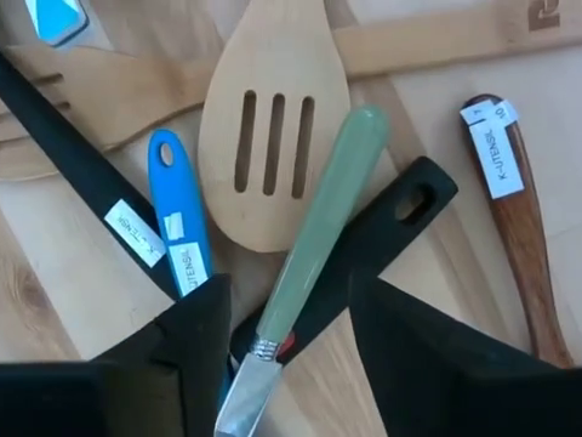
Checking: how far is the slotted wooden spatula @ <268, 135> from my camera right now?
Around 0.161 meters

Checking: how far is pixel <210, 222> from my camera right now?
Around 0.177 meters

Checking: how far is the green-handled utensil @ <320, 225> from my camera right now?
Around 0.152 meters

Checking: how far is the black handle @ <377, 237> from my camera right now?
Around 0.163 meters

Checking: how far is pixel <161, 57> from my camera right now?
Around 0.171 meters

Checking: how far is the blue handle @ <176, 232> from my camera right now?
Around 0.148 meters

